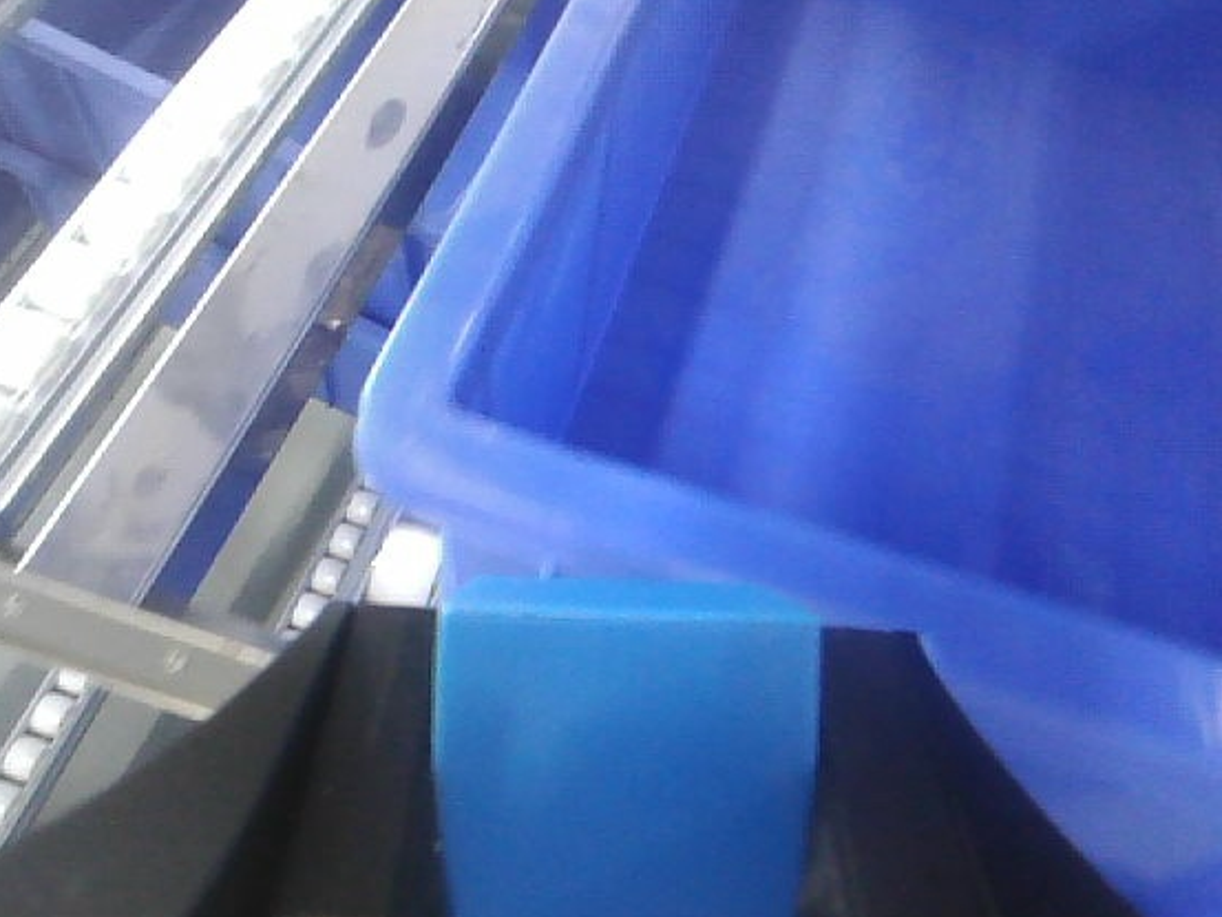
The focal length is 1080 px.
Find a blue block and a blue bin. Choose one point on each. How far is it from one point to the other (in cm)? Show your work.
Blue block: at (626, 723), depth ≈ 9.6 cm
Blue bin: at (891, 299), depth ≈ 48.0 cm
Offset across the image ≈ 15.7 cm
Depth offset = 48.0 − 9.6 = 38.4 cm
Total distance = √(offset across the image² + depth offset²) = √(15.7² + 38.4²) = 41.5 cm
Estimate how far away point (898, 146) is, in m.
0.535
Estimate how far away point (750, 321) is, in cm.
46.0
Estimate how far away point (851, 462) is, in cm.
42.8
